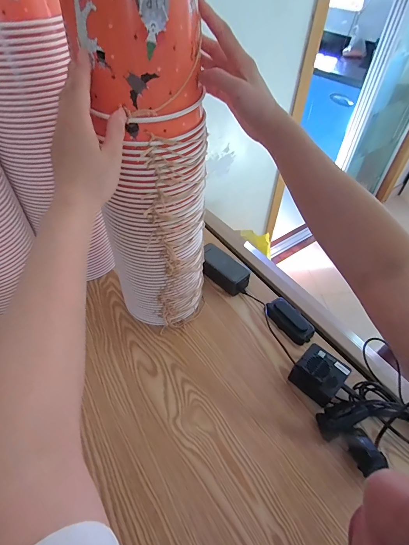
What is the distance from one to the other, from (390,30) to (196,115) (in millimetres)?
1750

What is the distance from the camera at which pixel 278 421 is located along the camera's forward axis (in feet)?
1.672

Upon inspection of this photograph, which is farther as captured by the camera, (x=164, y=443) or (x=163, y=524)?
(x=164, y=443)

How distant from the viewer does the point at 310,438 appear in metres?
0.494

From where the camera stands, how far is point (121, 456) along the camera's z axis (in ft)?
1.539

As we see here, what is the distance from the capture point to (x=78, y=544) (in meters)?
0.169

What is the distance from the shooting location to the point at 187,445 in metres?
0.486

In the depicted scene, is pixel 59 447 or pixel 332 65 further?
pixel 332 65

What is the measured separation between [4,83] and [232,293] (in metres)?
0.535

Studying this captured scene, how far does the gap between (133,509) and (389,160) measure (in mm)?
2544

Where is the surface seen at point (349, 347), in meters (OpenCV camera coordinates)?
(0.288, 0.149, 0.609)

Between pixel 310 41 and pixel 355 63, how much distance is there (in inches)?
65.01

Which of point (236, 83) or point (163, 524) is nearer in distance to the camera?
point (236, 83)

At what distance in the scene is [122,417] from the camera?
1.669 ft

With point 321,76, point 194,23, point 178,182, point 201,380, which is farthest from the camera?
point 321,76

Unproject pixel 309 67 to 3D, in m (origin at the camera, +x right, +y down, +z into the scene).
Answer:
(0.351, -0.688, 1.031)

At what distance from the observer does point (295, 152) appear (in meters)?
0.362

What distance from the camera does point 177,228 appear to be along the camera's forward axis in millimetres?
450

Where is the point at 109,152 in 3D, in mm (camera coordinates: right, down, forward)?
(-90, -114, 293)

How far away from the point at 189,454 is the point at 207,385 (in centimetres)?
11.2

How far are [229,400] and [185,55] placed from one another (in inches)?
19.63

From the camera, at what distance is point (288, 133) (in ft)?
1.169

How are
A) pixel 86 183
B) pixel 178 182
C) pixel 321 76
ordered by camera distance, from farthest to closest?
1. pixel 321 76
2. pixel 178 182
3. pixel 86 183
